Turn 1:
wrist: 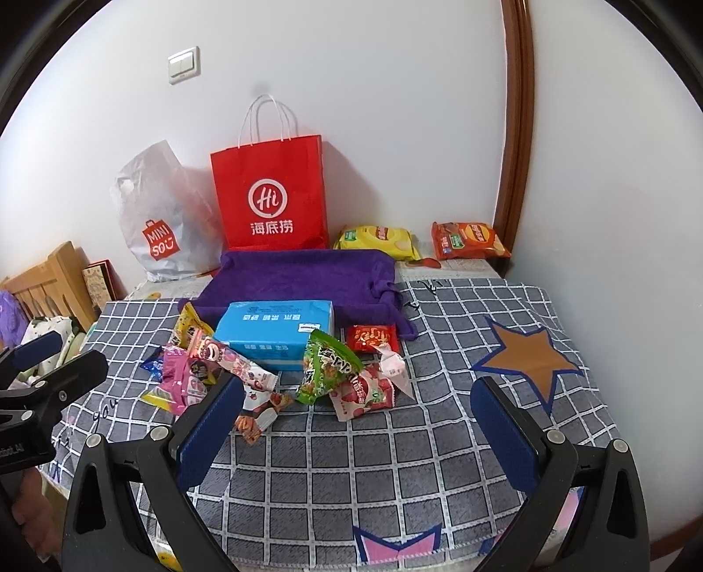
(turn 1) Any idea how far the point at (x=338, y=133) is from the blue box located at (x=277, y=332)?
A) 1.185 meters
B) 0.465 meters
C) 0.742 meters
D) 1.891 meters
B) 0.465 meters
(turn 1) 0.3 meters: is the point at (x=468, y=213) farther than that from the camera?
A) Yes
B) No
A) Yes
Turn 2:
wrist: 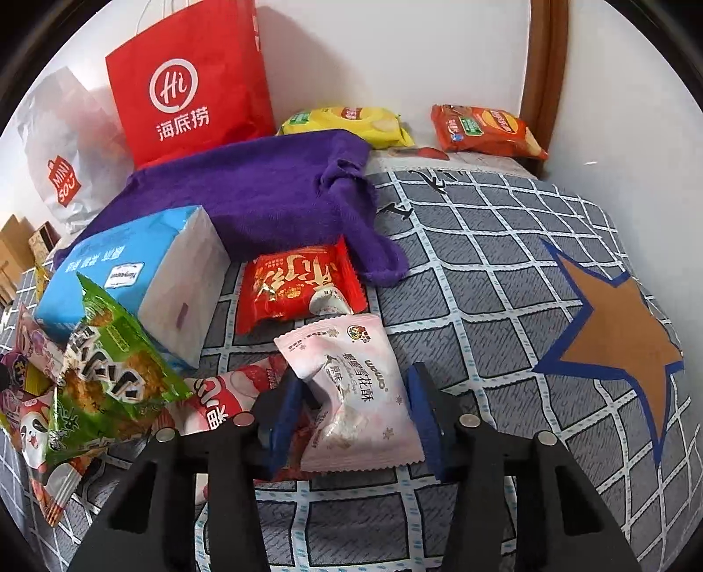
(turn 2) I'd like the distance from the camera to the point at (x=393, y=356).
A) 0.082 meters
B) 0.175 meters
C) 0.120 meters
C) 0.120 meters
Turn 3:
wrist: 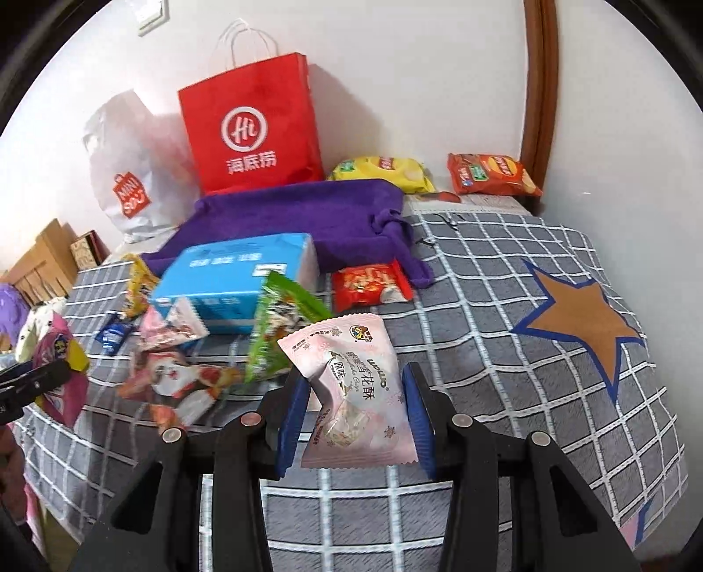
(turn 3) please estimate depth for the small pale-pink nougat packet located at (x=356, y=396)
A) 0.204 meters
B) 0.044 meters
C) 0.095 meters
C) 0.095 meters
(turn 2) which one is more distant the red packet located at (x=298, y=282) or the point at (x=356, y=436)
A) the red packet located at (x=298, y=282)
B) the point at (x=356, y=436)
A) the red packet located at (x=298, y=282)
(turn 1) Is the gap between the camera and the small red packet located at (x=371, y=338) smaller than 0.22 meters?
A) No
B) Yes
A) No
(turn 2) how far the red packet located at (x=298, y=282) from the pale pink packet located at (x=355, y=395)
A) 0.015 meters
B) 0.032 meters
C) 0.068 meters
C) 0.068 meters
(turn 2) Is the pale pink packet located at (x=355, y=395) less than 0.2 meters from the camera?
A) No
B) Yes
B) Yes
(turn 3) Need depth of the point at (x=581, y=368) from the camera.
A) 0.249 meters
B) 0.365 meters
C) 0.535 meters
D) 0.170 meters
D) 0.170 meters
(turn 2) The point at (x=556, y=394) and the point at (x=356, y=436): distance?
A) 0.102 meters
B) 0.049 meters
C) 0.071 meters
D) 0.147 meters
A) 0.102 meters
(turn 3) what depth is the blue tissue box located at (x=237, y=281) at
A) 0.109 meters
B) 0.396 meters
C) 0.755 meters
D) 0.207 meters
D) 0.207 meters
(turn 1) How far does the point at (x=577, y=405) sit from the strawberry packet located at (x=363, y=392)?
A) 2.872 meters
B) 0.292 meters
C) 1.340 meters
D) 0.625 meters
B) 0.292 meters
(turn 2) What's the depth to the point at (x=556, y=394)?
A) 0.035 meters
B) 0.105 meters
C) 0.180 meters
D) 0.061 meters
B) 0.105 meters
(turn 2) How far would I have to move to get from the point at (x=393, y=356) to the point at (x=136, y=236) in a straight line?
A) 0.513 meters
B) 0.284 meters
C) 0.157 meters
C) 0.157 meters
